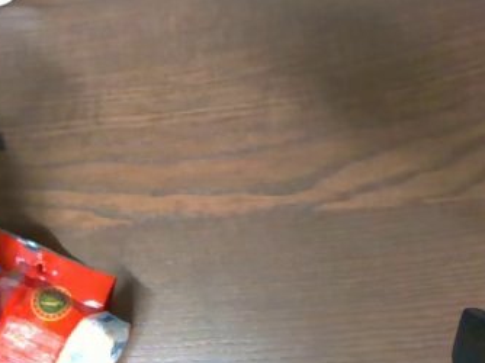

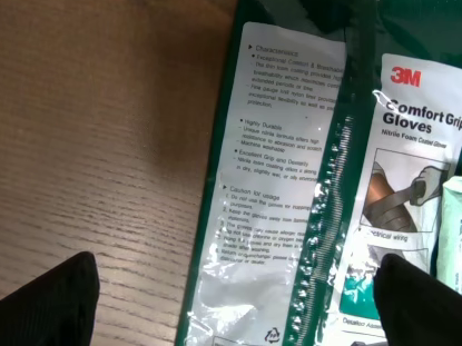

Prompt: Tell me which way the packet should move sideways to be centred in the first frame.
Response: right

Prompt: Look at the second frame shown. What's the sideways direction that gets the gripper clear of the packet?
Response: left

